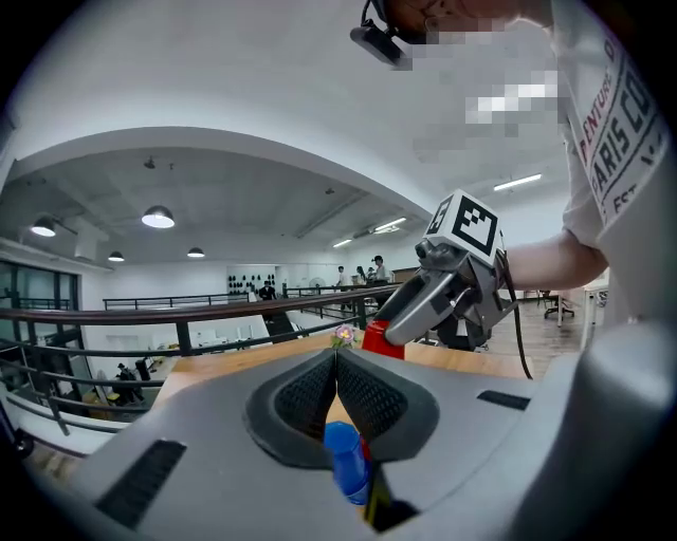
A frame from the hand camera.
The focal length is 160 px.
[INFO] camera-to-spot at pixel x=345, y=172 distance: 1.42 m
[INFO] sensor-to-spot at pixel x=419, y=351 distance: 0.59 m
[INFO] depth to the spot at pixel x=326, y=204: 4.15 m
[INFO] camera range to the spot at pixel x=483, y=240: 0.13 m
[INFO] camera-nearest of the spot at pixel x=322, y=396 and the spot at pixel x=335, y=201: The spot at pixel x=322, y=396
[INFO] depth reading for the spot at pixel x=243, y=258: 4.73 m
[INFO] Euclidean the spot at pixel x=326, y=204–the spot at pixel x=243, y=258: 3.10 m
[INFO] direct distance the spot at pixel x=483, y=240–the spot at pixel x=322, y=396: 0.20 m
